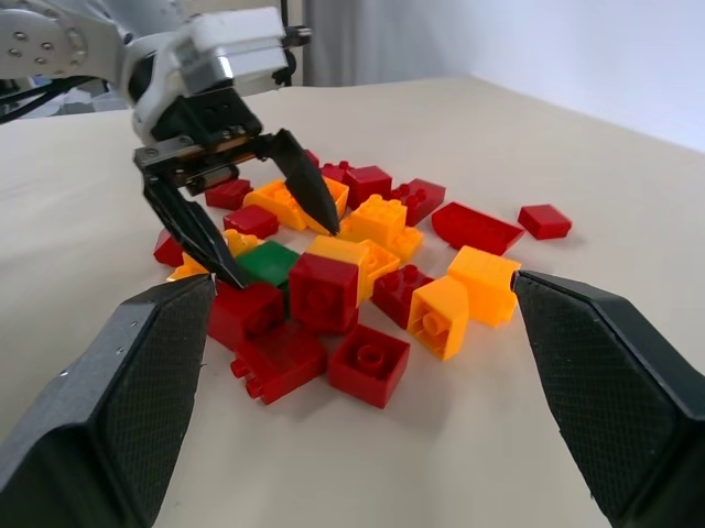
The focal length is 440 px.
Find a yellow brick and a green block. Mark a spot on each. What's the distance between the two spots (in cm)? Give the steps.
Yellow brick: at (483, 272), depth ≈ 25.0 cm
Green block: at (270, 261), depth ≈ 25.0 cm
Difference across the image ≈ 12.2 cm
Depth difference = 25.0 - 25.0 = 0.0 cm
Straight-line distance = √(difference across the image² + depth difference²) = √(12.2² + 0.0²) = 12.2 cm
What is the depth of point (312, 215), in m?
0.273
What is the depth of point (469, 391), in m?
0.218
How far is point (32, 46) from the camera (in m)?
0.235
